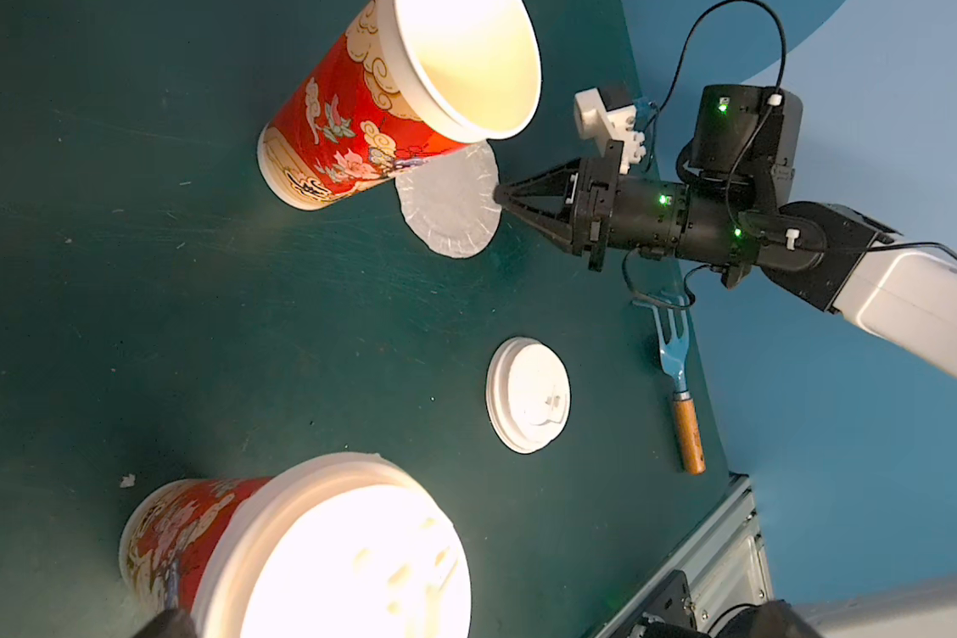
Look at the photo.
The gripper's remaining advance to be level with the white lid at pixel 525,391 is 0.319 m.
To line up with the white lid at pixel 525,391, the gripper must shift right.
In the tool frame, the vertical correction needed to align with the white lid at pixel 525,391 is 0.196 m down.
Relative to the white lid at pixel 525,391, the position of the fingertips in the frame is lower.
